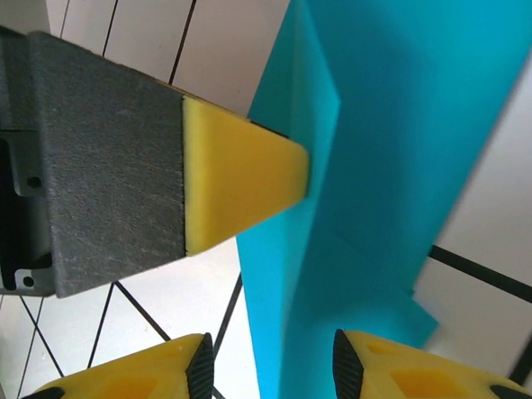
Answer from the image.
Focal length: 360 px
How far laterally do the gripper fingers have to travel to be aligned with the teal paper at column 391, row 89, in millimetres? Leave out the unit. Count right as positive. +39
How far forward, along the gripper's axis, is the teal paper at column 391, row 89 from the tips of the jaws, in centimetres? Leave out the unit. 5.7
